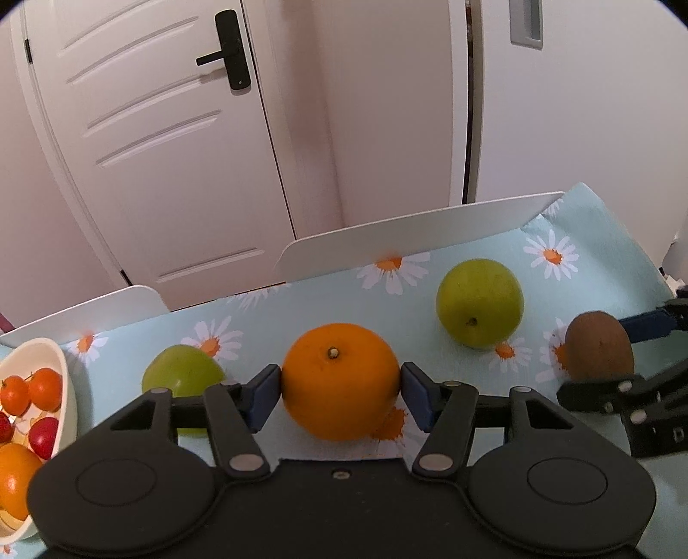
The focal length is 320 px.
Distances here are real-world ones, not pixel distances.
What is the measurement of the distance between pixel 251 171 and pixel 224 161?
0.101m

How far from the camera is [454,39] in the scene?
0.646ft

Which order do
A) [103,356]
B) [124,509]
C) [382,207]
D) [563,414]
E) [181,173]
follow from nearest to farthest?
[124,509], [563,414], [103,356], [382,207], [181,173]

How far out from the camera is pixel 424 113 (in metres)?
0.304

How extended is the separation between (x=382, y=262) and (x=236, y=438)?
0.658 ft

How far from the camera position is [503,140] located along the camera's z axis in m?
0.275

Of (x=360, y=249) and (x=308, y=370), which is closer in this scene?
(x=308, y=370)

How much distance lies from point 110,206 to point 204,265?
18.32 inches

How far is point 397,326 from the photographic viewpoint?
210 millimetres

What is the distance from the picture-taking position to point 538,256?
0.768 feet

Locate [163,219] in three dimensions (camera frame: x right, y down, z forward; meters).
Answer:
(-0.663, -0.288, 1.033)

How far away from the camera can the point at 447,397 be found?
0.103 meters

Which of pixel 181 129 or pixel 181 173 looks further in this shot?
pixel 181 173

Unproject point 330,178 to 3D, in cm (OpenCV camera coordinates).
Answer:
(-4.2, -42.5, 109.3)

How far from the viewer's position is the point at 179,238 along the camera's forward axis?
1108 millimetres

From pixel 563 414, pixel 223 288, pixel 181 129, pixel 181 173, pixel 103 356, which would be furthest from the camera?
pixel 223 288

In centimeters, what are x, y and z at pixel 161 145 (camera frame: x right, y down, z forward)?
(-59.5, -50.0, 85.2)

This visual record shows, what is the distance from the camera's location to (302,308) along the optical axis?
229mm

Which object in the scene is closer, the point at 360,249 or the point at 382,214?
the point at 360,249

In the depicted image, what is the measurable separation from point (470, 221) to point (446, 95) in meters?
0.127

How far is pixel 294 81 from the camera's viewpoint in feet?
2.693

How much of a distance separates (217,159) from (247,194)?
0.171 m

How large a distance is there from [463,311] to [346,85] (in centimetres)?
61.5
